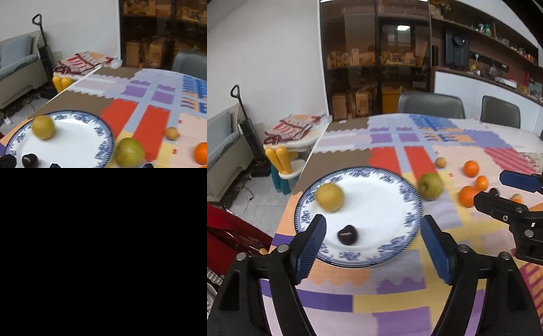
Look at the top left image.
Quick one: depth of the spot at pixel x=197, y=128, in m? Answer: 0.298
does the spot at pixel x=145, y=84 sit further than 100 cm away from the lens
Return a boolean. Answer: false
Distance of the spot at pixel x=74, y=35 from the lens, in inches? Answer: 70.3
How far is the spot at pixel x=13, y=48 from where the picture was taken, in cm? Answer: 201.8
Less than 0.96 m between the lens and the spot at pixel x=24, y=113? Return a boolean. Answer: false
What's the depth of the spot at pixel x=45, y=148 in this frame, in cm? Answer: 26.4
